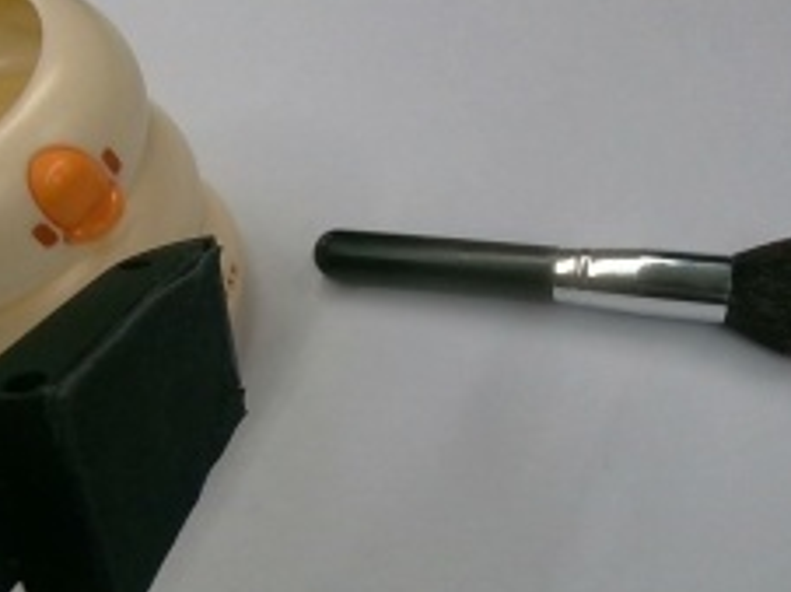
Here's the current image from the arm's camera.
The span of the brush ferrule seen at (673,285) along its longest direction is 5.1cm.
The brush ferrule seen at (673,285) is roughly 1.6cm across.
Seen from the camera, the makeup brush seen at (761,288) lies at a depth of 21.2cm.
